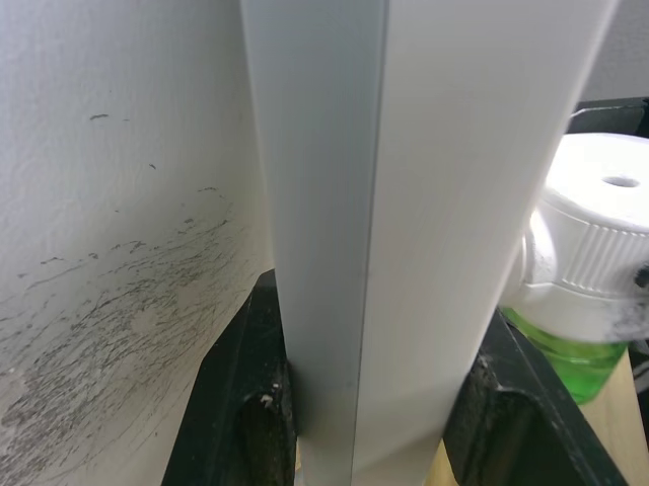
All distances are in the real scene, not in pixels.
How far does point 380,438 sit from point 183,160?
64mm

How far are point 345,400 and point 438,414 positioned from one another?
0.016 m

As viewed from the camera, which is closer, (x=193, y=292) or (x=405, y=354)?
(x=405, y=354)

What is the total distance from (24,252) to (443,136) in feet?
0.211

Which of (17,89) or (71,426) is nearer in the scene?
(17,89)

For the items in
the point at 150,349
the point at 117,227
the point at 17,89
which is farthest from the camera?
the point at 150,349

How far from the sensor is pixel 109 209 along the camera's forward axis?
7.2cm

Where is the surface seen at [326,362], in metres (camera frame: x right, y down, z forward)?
(0.000, 0.018, 0.060)

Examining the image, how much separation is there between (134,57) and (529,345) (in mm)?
78

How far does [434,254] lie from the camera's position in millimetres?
51

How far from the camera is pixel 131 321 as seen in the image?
89mm

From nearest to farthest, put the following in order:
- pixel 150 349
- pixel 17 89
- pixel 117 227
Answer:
1. pixel 17 89
2. pixel 117 227
3. pixel 150 349

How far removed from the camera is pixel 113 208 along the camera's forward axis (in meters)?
0.072

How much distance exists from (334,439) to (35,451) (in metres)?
0.063

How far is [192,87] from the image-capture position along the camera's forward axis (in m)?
0.074

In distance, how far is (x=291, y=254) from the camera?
0.053 m

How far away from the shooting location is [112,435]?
0.102 m

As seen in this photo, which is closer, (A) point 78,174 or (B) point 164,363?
(A) point 78,174

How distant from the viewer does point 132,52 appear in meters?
0.062

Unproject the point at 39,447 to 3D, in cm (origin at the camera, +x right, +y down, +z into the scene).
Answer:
(-5.9, 4.2, 8.2)

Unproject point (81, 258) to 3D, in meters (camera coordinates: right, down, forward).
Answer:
(-0.044, 0.003, 0.071)

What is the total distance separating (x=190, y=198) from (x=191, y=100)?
21 mm

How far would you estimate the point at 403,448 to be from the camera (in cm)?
7.0
